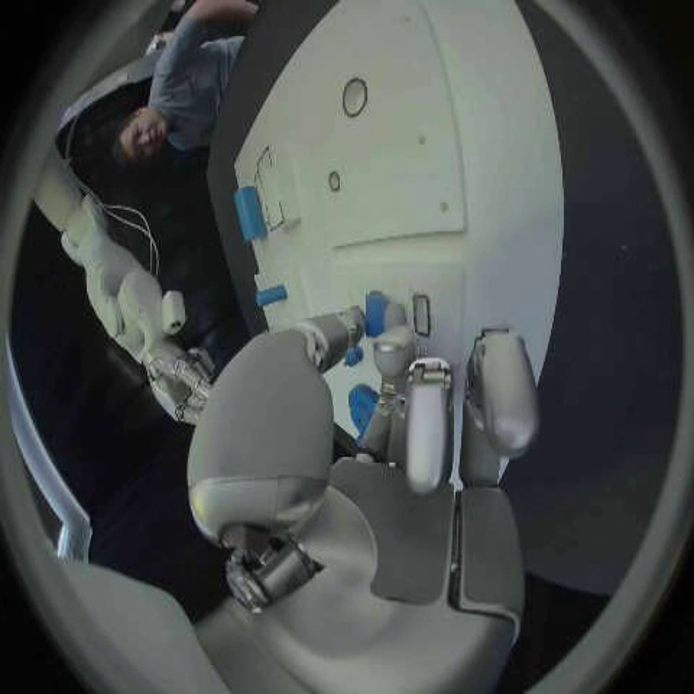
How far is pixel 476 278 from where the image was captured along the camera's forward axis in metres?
0.093

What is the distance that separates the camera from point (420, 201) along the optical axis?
0.093m

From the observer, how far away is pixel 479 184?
7.2 cm

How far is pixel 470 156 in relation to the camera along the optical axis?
0.069m

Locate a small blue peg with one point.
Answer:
(376,313)

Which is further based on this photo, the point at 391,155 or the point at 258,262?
the point at 258,262

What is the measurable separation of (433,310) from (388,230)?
49 mm

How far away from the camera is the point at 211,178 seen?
0.352 meters

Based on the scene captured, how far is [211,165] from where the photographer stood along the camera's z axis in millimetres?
327

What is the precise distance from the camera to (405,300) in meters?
0.126

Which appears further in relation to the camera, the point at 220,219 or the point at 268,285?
the point at 220,219

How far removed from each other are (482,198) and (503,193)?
1.2 cm

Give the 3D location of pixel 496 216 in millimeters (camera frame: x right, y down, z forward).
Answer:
(73, -52, 73)

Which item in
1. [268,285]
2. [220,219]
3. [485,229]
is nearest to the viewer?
[485,229]

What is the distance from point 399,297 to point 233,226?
1.290 ft

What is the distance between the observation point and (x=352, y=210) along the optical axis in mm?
126

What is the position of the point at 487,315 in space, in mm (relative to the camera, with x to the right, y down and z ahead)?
(79, -14, 95)

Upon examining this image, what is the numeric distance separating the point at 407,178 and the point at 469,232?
0.042 metres
